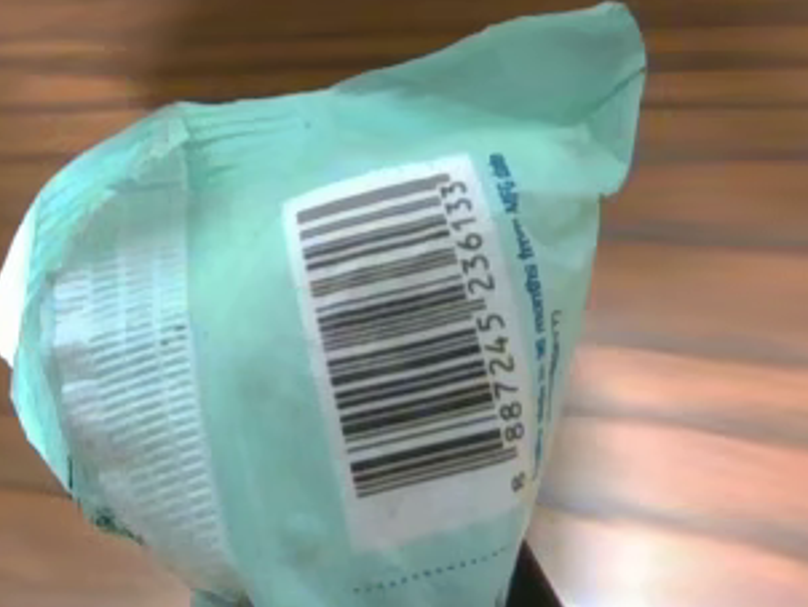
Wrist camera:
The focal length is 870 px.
Q1. In the camera's frame, with x right, y down, z forward, what is the (x, y, z) position of the barcode in cm?
A1. (0.2, -0.2, 6.9)

Q2. so where's the soft green packet relative to the camera? x, y, z please, in cm, axes x right, y down, z forward.
A2. (-0.7, 0.2, 7.0)

